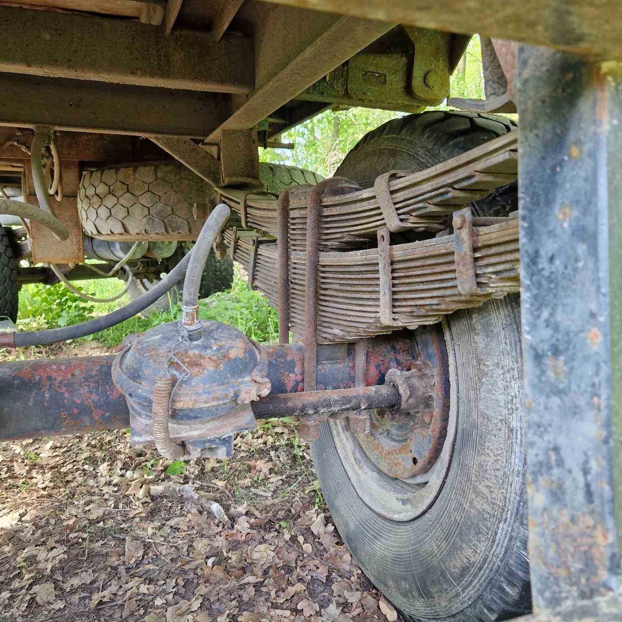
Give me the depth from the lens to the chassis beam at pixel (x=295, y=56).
5.0 ft

